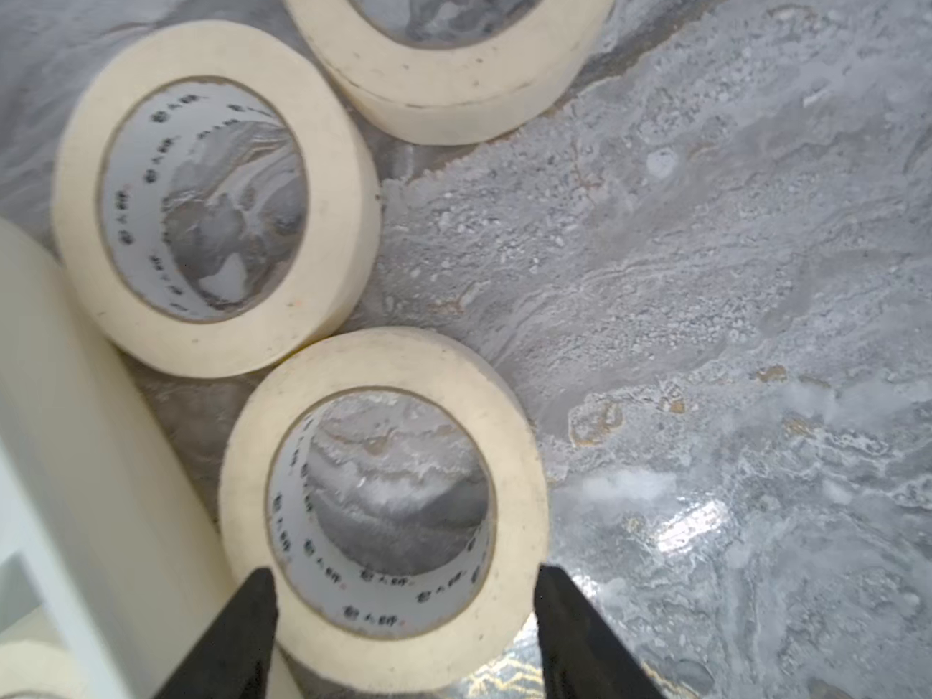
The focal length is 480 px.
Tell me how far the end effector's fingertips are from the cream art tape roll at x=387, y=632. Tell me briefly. Looks like 0.085 metres.
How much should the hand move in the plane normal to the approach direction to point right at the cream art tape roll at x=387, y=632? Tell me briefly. It's 0.009 metres to the left and 0.074 metres down.
